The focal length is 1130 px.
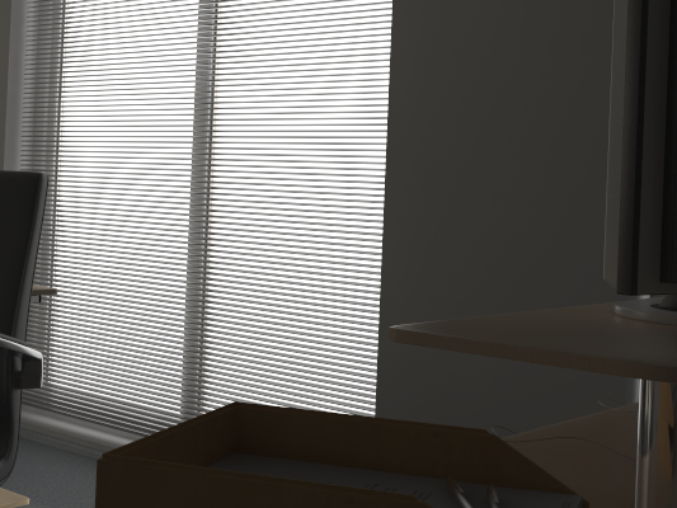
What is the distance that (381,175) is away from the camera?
3.47 meters

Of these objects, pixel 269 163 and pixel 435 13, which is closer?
pixel 435 13

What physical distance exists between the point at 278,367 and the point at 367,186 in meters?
0.67

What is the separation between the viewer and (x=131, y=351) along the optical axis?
4235 millimetres

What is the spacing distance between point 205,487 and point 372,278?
2747mm

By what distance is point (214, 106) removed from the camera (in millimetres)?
4111

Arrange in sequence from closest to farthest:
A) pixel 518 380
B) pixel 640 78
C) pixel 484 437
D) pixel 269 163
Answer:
pixel 484 437, pixel 640 78, pixel 518 380, pixel 269 163

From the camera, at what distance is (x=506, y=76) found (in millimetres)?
3097

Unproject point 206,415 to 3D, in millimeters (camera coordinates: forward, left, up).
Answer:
(938, 109, -133)

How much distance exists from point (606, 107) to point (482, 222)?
49 centimetres

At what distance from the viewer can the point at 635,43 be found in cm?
124

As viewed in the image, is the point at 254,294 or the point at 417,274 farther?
the point at 254,294

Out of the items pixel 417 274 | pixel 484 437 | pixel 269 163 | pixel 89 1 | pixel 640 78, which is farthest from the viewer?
pixel 89 1

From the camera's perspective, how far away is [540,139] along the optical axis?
3.03m

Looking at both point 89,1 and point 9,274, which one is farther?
point 89,1

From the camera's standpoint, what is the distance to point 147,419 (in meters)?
4.18

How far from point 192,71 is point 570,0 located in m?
1.69

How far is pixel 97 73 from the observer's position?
4556mm

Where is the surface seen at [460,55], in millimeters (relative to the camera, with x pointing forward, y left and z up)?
(3193, -349, 569)

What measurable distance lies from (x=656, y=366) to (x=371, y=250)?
262 cm

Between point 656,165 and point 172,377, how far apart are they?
3.22 meters

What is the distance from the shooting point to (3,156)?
4.66 metres

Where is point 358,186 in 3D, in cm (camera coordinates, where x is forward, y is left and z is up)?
(368, -7, 22)
